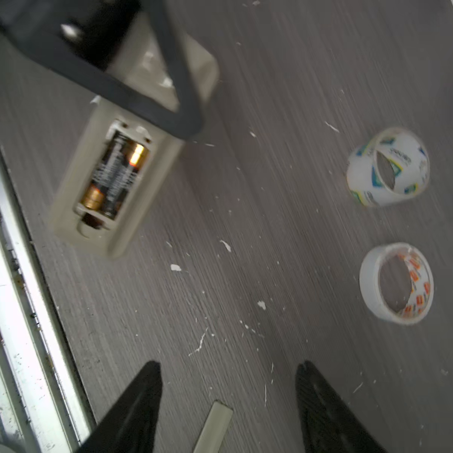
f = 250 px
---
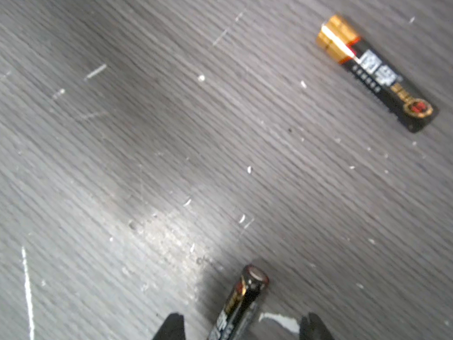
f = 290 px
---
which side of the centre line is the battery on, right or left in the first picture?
Left.

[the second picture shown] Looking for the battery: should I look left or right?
Right.

